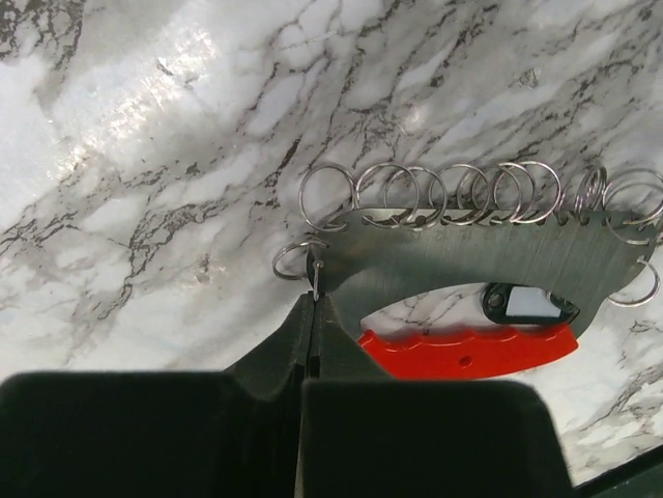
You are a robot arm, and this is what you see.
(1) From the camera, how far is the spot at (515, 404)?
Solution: 0.032 meters
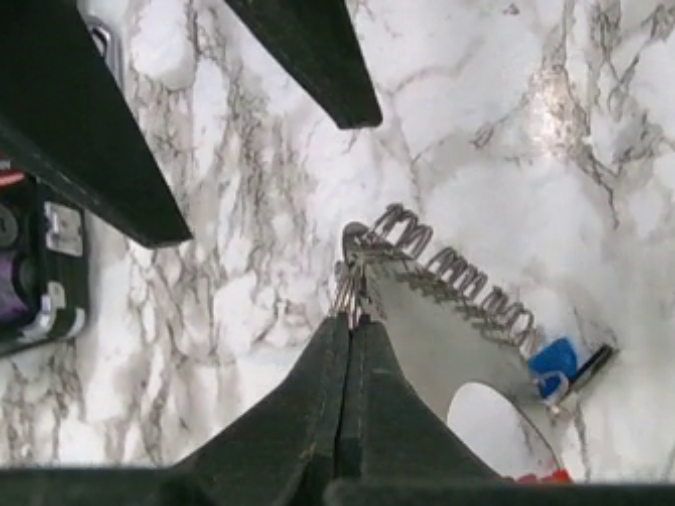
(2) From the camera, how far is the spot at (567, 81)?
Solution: 0.374 meters
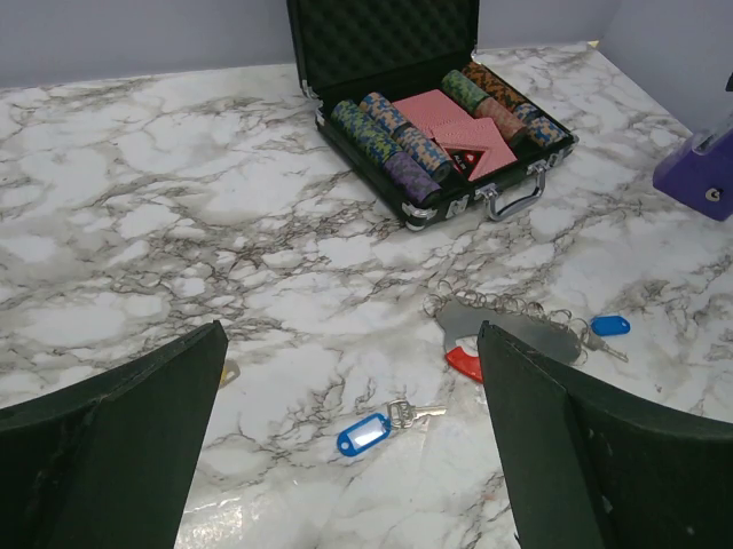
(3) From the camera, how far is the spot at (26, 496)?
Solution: 0.065 meters
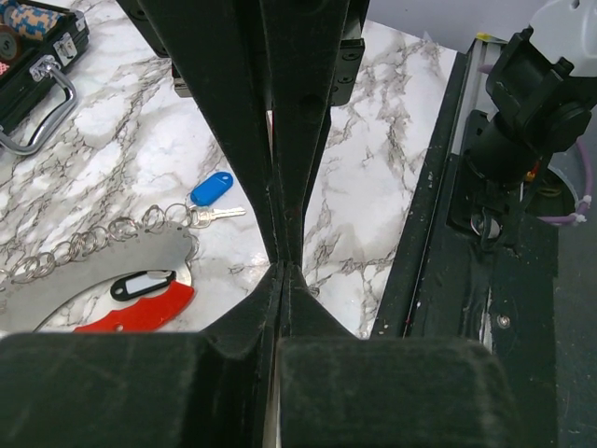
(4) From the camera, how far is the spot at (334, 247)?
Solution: 0.336 meters
